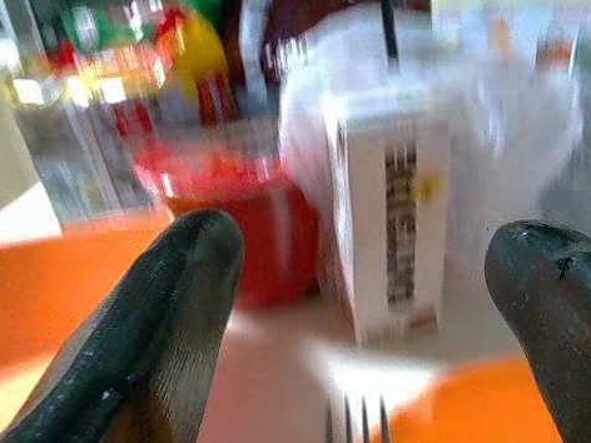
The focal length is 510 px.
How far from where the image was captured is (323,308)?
10.83 inches

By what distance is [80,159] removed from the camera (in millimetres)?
352

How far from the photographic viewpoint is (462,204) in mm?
220

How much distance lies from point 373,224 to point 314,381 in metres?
0.076

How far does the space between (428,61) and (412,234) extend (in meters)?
0.084

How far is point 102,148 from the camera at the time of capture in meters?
0.342

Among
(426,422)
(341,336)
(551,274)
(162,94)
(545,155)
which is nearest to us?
(551,274)

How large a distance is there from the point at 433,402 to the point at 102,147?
0.264m

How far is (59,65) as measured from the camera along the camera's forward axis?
0.378 meters

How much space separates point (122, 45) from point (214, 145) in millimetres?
150

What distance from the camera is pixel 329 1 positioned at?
329 millimetres

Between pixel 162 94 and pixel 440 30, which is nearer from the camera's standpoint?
pixel 440 30

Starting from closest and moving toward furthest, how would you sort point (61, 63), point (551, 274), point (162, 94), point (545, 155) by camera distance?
1. point (551, 274)
2. point (545, 155)
3. point (162, 94)
4. point (61, 63)

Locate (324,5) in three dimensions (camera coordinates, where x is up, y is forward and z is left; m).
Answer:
(0.143, 0.329, -0.019)

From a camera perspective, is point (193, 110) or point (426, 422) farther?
point (193, 110)

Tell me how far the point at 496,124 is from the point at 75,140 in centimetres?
27.1

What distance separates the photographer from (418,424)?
0.589 feet

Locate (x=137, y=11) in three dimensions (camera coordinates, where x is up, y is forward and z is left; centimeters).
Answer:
(17.0, 41.2, 12.8)

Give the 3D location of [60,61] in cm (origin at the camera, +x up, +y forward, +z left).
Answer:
(11.9, 38.4, 17.4)

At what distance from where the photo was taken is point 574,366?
0.072 meters

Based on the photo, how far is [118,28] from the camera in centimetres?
40.9

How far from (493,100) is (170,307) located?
17.7cm

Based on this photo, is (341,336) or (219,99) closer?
(341,336)
